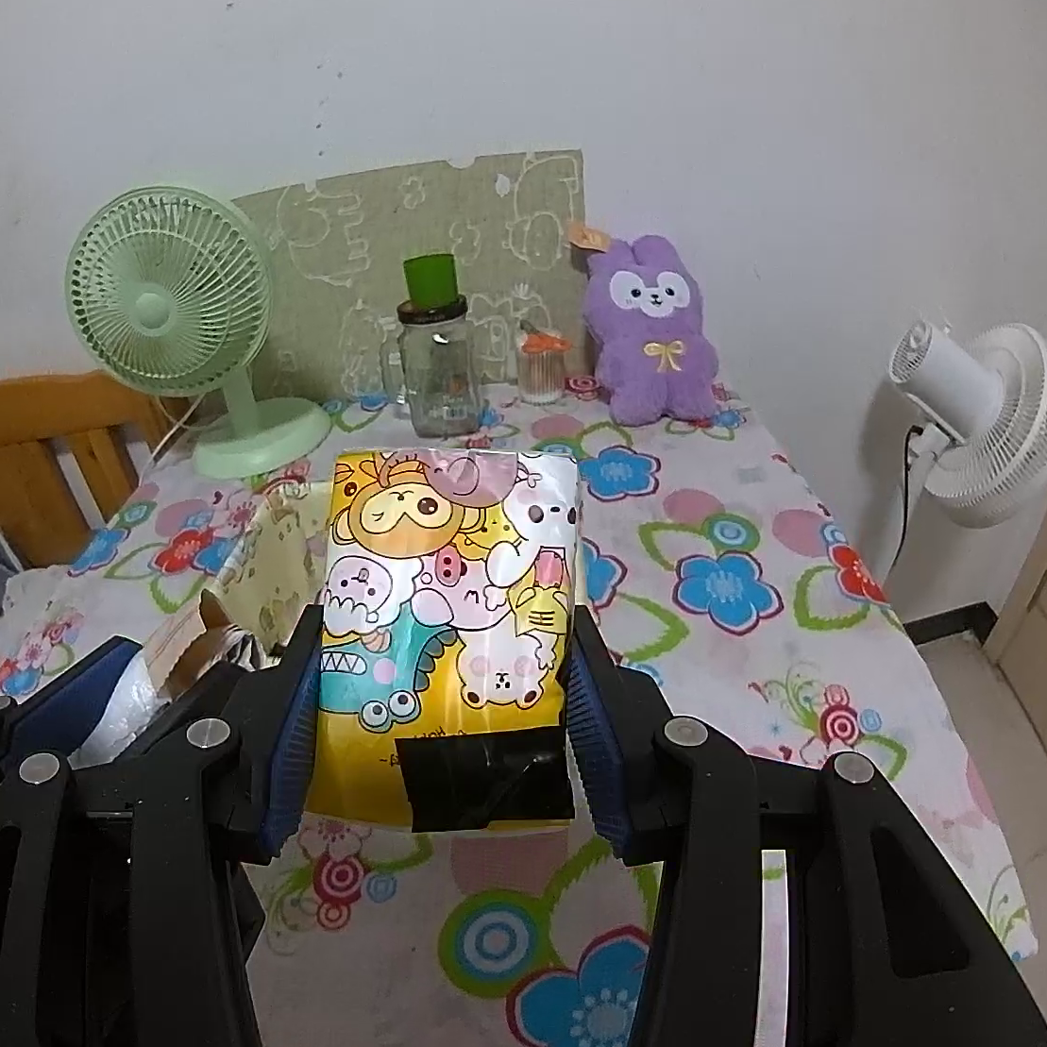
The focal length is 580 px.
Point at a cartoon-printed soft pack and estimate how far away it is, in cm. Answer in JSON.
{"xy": [447, 596], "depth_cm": 10.3}
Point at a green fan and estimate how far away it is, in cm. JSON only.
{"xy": [168, 289], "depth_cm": 45.7}
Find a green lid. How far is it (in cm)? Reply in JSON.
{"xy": [430, 277], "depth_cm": 54.4}
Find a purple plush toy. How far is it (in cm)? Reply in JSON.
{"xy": [656, 362], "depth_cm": 56.0}
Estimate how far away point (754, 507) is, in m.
0.441
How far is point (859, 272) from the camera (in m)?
0.609
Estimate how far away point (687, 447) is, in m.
0.535
